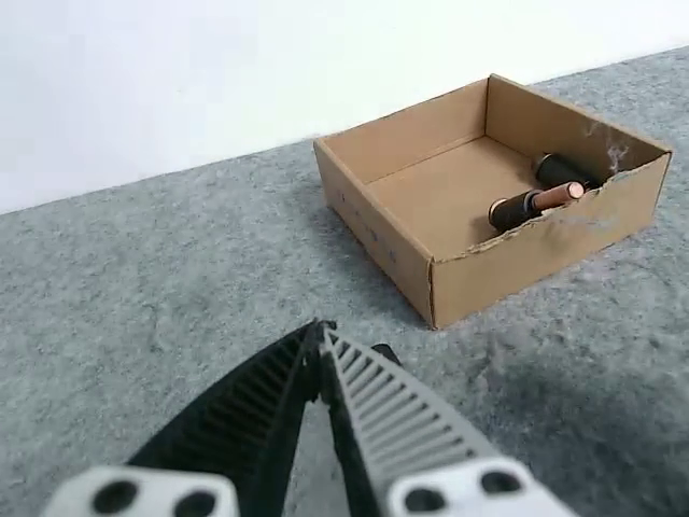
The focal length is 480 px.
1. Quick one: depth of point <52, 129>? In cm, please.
It's 41.1 cm away.
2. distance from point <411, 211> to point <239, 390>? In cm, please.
About 24.9 cm, straight-line.
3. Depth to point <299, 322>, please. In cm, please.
Roughly 27.8 cm from the viewpoint.
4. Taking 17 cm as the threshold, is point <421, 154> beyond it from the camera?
yes
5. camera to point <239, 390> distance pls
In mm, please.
Around 104 mm.
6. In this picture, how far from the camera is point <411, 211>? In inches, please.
Somewhere near 13.2 in.
